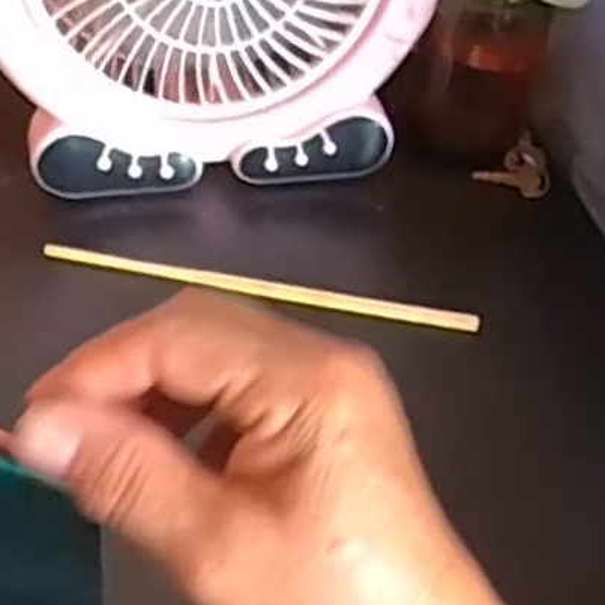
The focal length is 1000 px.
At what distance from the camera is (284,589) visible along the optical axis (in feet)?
0.748

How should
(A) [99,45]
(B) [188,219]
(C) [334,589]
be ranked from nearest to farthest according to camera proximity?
1. (C) [334,589]
2. (A) [99,45]
3. (B) [188,219]

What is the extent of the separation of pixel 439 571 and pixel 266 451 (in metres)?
0.051

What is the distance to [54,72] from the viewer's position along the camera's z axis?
1.693 ft

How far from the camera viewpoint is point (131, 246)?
1.924 ft

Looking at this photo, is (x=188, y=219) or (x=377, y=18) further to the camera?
(x=188, y=219)

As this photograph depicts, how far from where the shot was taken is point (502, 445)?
61.6 centimetres

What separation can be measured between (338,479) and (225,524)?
0.028 meters

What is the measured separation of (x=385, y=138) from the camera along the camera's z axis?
1.923 ft

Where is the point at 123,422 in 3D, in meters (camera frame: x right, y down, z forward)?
(-0.044, 0.029, 0.245)

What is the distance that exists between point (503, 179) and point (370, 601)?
0.405m

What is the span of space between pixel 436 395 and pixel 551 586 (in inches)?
5.30

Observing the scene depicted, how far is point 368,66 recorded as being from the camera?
55.1 cm

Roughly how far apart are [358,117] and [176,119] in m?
0.101

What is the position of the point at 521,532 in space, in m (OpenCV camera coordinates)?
(0.135, 0.141, 0.610)

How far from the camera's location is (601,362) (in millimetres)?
582

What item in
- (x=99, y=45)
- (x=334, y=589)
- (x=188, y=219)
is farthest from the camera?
(x=188, y=219)

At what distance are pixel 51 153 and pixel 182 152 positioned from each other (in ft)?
0.229

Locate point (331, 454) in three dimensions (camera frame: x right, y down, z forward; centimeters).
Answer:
(0.7, 3.5, 23.3)

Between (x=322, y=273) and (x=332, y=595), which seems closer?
(x=332, y=595)

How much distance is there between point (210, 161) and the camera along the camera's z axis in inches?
22.17

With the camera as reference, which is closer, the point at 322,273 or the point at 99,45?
the point at 99,45

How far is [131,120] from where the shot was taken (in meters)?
0.540
